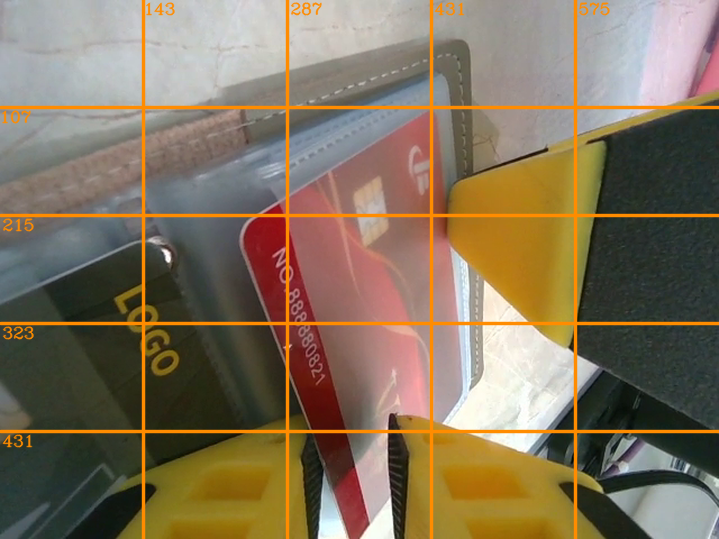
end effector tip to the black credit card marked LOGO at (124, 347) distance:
2.0 inches
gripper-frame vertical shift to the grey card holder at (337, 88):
up: 2.6 inches
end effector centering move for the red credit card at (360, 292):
right: 0.0 inches; up: 1.2 inches
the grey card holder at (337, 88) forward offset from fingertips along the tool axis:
0.8 inches
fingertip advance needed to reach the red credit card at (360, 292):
0.3 inches
